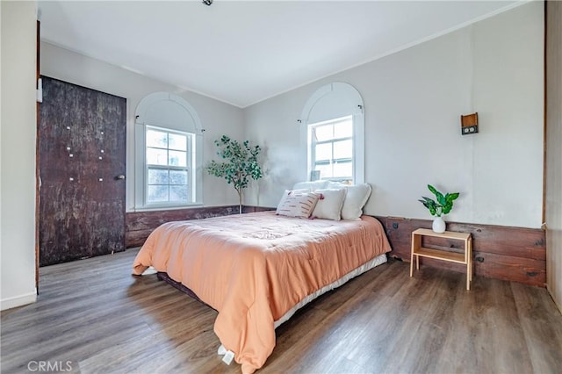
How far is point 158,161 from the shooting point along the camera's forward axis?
372 cm

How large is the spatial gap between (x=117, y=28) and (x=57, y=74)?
106 centimetres

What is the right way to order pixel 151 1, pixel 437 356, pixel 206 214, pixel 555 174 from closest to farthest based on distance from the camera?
1. pixel 437 356
2. pixel 555 174
3. pixel 151 1
4. pixel 206 214

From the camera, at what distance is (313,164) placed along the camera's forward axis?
12.5ft

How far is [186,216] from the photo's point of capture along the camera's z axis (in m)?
4.00

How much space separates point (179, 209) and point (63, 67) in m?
2.40

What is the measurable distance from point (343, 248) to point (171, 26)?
2.97 m

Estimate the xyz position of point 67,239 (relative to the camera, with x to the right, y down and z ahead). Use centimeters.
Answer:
(-265, 65, 280)

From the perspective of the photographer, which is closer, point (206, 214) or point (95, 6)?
point (95, 6)

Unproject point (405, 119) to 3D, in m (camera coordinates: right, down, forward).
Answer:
(1.56, -0.84, 2.83)

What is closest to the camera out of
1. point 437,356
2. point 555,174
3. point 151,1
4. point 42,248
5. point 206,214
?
point 437,356

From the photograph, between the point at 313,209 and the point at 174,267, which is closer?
the point at 174,267

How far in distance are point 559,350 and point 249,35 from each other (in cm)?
356

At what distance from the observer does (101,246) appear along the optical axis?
3.07m

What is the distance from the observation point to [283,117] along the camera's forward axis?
4.22 meters

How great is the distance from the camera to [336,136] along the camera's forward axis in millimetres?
3535

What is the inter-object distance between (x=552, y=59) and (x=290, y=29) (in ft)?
7.73

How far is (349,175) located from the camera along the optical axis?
11.1ft

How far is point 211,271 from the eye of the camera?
5.17 feet

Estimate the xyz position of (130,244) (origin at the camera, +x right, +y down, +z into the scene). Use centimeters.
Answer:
(-226, 86, 339)

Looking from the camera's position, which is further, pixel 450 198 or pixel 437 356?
pixel 450 198

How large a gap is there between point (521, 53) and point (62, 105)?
505 centimetres

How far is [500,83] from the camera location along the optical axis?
2.26 metres
